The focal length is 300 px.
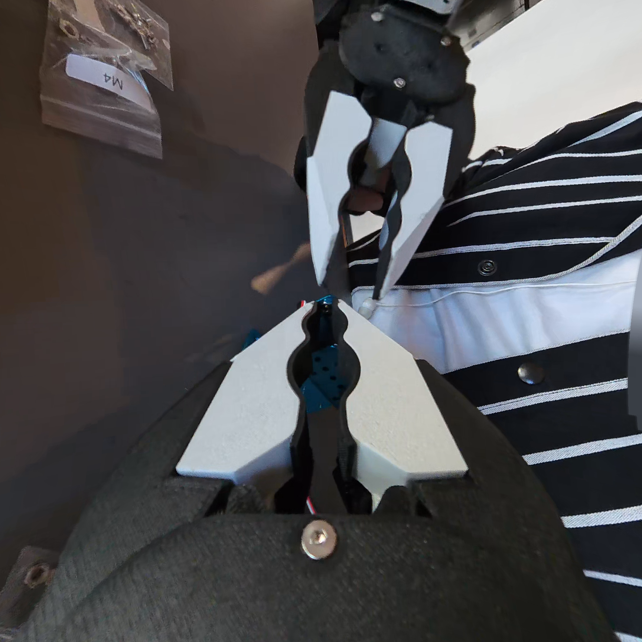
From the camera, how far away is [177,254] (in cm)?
15.3

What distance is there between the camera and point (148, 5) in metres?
0.178

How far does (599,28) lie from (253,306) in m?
2.950

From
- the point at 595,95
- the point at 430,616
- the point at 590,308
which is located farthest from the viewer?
the point at 595,95

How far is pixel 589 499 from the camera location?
17.0 cm

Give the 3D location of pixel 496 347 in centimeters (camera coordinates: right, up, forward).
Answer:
(13.4, -2.1, 22.3)

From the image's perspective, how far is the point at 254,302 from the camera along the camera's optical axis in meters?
0.186

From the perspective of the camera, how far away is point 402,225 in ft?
0.497

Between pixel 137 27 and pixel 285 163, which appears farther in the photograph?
pixel 285 163

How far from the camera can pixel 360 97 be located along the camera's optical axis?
17.2 cm

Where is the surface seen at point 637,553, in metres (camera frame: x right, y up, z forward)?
(0.169, -0.125, 0.151)

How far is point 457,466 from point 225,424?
5.5 centimetres

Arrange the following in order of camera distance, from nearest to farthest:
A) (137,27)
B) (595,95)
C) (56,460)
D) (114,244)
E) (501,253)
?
1. (56,460)
2. (114,244)
3. (137,27)
4. (501,253)
5. (595,95)

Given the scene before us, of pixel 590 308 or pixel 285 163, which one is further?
pixel 285 163

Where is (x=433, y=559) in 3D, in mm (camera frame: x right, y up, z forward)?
(18, -38, 46)

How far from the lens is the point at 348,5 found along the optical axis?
1.058m

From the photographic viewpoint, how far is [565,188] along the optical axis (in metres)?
0.244

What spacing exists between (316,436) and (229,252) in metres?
0.131

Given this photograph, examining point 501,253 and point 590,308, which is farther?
point 501,253

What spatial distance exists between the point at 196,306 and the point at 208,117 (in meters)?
0.127

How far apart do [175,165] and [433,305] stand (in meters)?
0.206

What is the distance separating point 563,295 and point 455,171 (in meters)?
0.135

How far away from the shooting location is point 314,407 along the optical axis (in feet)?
0.588
